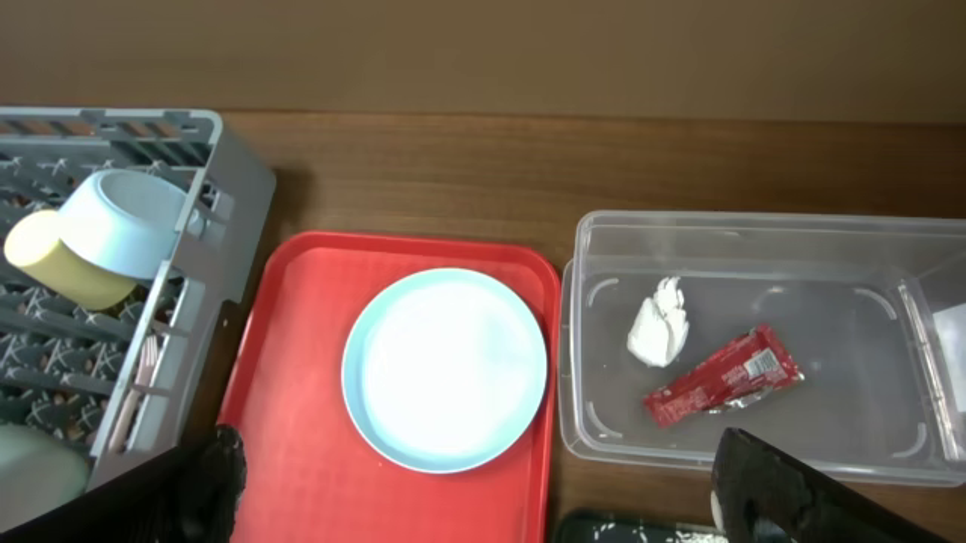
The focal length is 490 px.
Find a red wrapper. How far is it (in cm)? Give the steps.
Position in the image: (752, 367)
Edges: (657, 421), (785, 349)
Size in the image = sqrt((785 - 657)^2 + (421 - 349)^2) = 147 px
True size: about 13.0 cm
Distance from the camera = focal length * true size / size in the image = 490 * 13.0 / 147 = 43.3 cm
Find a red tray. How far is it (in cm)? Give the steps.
Position in the image: (329, 492)
Edges: (230, 384), (552, 402)
Size in the image = sqrt((552 - 230)^2 + (402 - 384)^2) = 323 px
True size: about 30.0 cm
Distance from the camera = focal length * true size / size in the image = 490 * 30.0 / 323 = 45.5 cm
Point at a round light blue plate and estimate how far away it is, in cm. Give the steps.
Position in the image: (444, 359)
Edges: (370, 443), (517, 296)
Size in the image = sqrt((517 - 370)^2 + (443 - 296)^2) = 208 px
True size: about 18.5 cm
Distance from the camera = focal length * true size / size in the image = 490 * 18.5 / 208 = 43.6 cm
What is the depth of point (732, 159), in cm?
52.0
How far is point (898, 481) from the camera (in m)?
0.39
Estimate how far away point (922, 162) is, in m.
0.50
